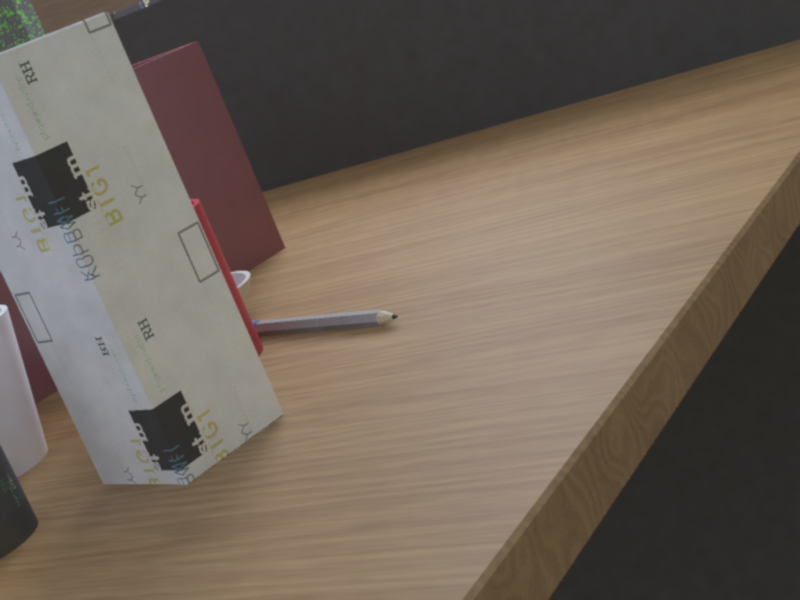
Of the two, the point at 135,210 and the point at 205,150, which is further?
the point at 205,150

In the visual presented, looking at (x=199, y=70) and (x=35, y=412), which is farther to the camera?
(x=199, y=70)

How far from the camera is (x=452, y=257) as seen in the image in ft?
2.77

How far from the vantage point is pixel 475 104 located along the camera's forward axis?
4.046ft

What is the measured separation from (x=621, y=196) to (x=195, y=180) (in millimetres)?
339

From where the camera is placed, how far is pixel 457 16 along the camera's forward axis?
120.6 centimetres

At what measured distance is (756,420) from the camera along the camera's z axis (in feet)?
4.04

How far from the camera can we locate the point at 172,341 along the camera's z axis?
2.082 ft

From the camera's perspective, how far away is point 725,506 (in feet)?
4.21

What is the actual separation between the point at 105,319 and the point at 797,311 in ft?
2.37

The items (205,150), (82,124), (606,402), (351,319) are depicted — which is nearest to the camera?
(606,402)

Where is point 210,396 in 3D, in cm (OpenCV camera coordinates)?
(-8.9, 4.5, 64.7)

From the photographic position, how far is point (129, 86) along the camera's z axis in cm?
63.1

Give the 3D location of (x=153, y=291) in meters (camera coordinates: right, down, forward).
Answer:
(-0.112, -0.004, 0.630)

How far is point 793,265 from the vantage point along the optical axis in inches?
45.39

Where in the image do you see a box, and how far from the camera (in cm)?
[118,267], 61.8 cm

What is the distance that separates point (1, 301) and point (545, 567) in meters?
0.52

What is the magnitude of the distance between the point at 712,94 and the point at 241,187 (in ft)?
1.16
